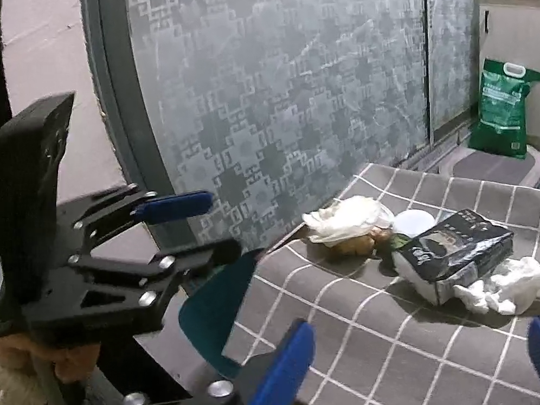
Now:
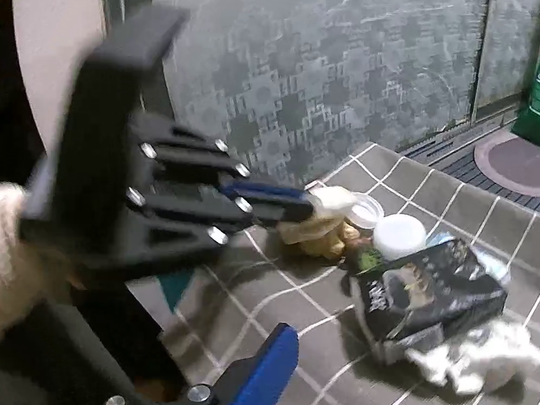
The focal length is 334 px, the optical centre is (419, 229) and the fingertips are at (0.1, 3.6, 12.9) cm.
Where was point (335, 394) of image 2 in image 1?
[405, 339]
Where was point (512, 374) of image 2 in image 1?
[533, 297]
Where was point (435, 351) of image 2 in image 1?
[474, 285]
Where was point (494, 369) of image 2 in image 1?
[520, 293]
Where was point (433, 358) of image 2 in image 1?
[474, 290]
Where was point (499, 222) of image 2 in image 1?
[489, 198]
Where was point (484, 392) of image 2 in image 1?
[517, 315]
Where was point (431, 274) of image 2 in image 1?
[455, 233]
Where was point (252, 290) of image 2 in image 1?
[308, 286]
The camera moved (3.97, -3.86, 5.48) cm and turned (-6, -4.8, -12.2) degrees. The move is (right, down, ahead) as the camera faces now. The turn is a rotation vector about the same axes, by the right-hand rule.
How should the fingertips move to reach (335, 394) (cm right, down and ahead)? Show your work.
In image 1: (405, 339)
Lens distortion: too large to triangulate
Depth ~ 15.2 cm
Right of the camera ~ -4.3 cm
Down from the camera ~ 8.4 cm
From the fingertips = (right, down, depth) - fingertips = (-4.3, 8.4, 15.2) - (0.1, 3.6, 12.9) = (-4.4, 4.8, 2.3) cm
Between the fingers? no
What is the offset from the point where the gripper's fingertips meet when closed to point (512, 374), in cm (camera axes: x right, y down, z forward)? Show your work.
In image 1: (533, 297)
Lens distortion: too large to triangulate
Depth ~ 16.6 cm
Right of the camera ~ 5.1 cm
Down from the camera ~ 8.0 cm
From the fingertips = (right, down, depth) - fingertips = (5.1, 8.0, 16.6) - (0.1, 3.6, 12.9) = (5.0, 4.4, 3.7) cm
Between the fingers? no
